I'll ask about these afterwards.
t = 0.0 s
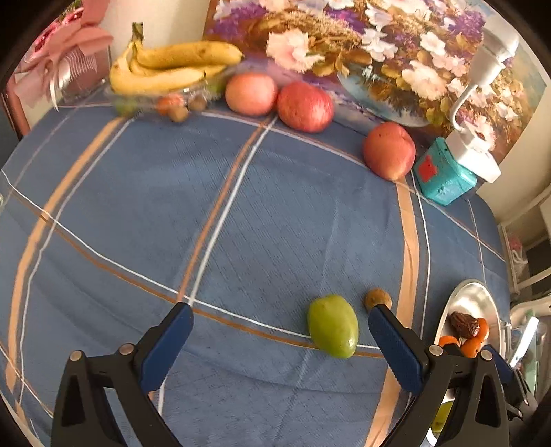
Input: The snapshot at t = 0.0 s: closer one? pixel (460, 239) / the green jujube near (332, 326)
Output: green jujube near (332, 326)
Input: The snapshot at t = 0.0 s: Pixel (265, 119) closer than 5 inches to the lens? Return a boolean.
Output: False
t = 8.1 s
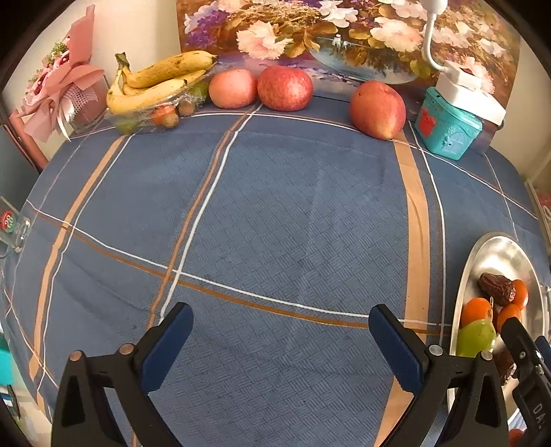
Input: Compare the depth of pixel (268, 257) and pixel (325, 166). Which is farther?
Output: pixel (325, 166)
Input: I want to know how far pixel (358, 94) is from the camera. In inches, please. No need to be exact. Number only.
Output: 8
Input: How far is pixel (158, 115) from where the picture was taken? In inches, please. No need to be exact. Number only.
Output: 9
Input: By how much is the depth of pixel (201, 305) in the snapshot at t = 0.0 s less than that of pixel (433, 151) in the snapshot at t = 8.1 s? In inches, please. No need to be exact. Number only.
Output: 3
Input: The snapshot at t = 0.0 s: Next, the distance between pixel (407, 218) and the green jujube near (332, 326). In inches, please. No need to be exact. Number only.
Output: 7
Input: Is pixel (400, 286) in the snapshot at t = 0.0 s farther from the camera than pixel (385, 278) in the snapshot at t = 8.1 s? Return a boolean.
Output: True
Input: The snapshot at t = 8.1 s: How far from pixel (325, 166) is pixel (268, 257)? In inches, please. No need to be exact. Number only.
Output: 4
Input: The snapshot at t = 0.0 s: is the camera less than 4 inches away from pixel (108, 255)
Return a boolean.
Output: False
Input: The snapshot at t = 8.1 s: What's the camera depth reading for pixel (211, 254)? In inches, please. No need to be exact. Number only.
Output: 7
